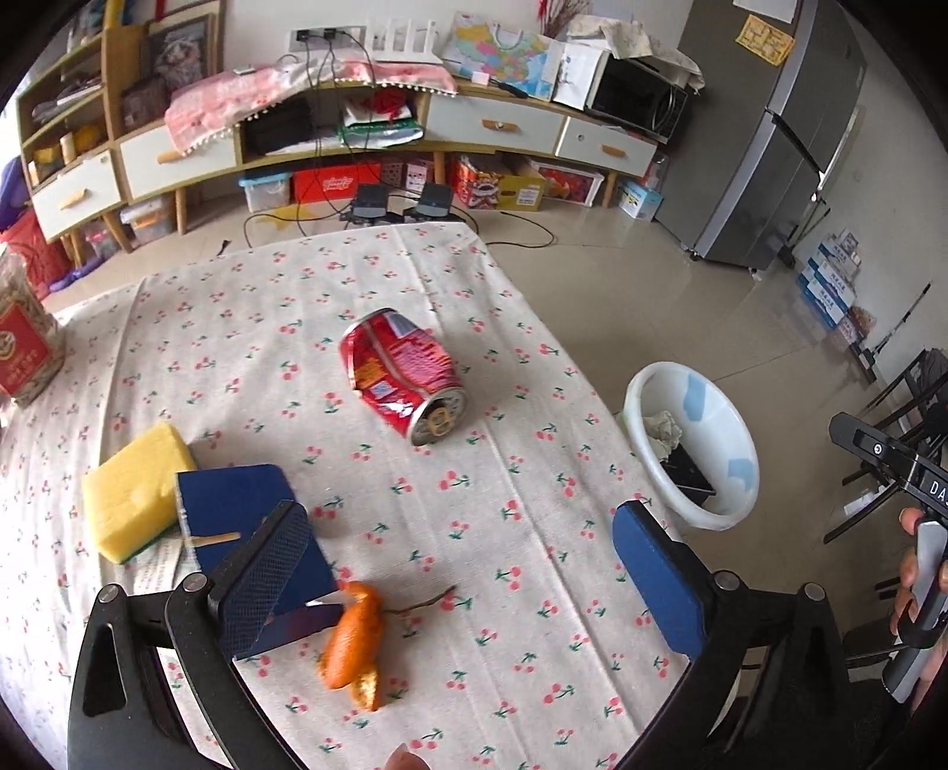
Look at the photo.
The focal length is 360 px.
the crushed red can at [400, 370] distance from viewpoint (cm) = 23.2
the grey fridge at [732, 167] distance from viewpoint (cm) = 96.4
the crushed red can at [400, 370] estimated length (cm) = 9.3
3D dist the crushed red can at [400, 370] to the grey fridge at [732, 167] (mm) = 1676
